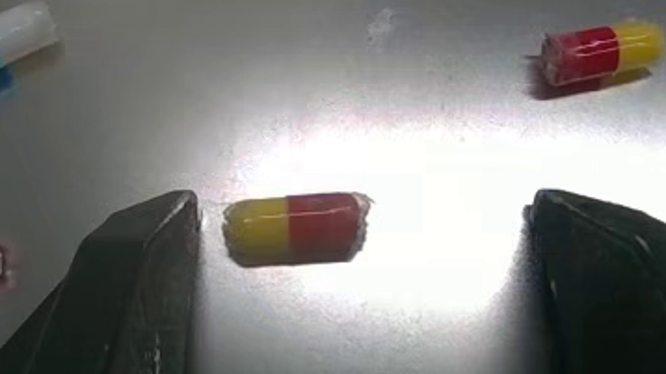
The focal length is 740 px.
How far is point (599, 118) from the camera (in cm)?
11.0
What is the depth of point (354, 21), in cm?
11.9
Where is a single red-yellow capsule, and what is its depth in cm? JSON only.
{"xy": [294, 227], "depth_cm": 10.0}
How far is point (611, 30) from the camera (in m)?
0.108
